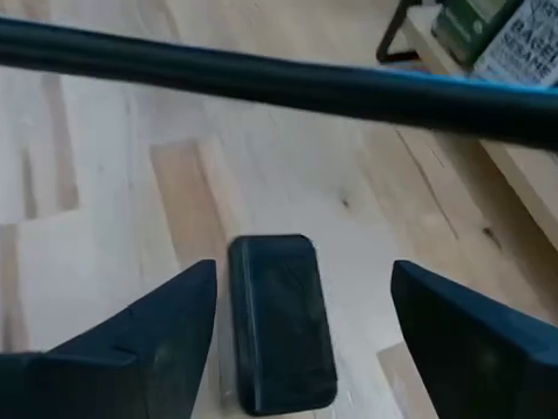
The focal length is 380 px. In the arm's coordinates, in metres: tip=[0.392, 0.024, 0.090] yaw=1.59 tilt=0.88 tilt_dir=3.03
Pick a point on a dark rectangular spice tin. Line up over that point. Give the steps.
Dark rectangular spice tin: at (281, 320)
Where the gripper would land: (293, 294)
Offset right in the image: about -0.003 m
Offset up in the image: about -0.008 m
Image right, in the arm's axes = (cos(yaw), sin(yaw)) = (cos(1.59), sin(1.59)) = (-0.019, 1.000)
Image up, in the arm's axes = (-sin(yaw), cos(yaw)) = (-1.000, -0.019)
Move = offset right * image right + offset up * image up = -0.003 * (-0.019, 1.000) + (-0.008) * (-1.000, -0.019) = (0.008, -0.003) m
New position = tip + move = (0.392, 0.024) + (0.008, -0.003) = (0.400, 0.021) m
Distance to move = sqrt(0.008^2 + (-0.003)^2) = 0.009 m
Lined up before moving (within 0.02 m)? 0.009 < 0.02, so yes
